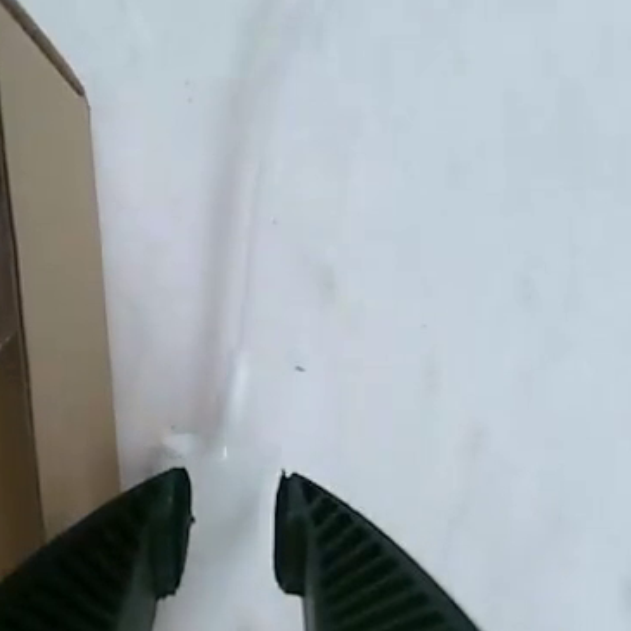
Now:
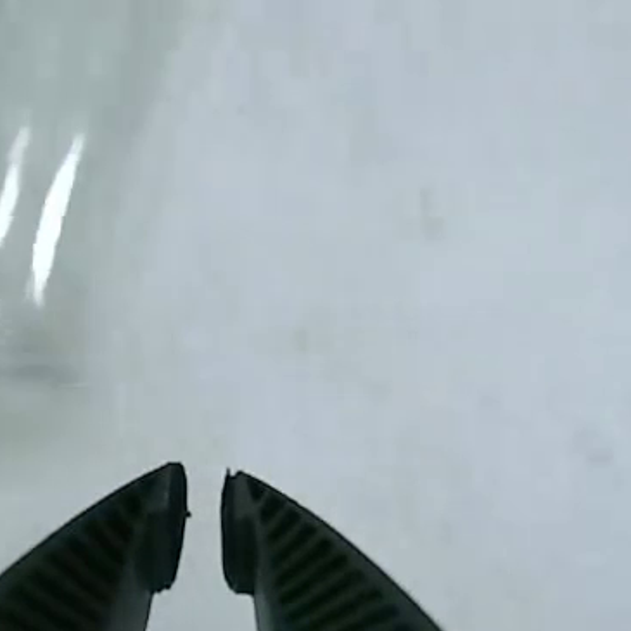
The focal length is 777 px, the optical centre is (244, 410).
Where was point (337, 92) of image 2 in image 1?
out of view
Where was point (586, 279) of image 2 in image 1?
out of view
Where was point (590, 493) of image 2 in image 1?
out of view
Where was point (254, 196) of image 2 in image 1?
out of view
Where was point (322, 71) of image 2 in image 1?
out of view
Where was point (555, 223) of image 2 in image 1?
out of view
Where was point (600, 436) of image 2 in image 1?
out of view
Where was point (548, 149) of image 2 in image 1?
out of view
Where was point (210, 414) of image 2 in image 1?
out of view
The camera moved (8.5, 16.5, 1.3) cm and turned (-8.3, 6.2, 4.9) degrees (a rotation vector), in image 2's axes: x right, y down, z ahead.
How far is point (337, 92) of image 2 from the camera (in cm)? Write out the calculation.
Match in image 1: out of view, so can't triangulate
Depth ≈ 18.3 cm
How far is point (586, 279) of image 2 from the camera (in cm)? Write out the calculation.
Match in image 1: out of view, so can't triangulate
Depth ≈ 19.4 cm
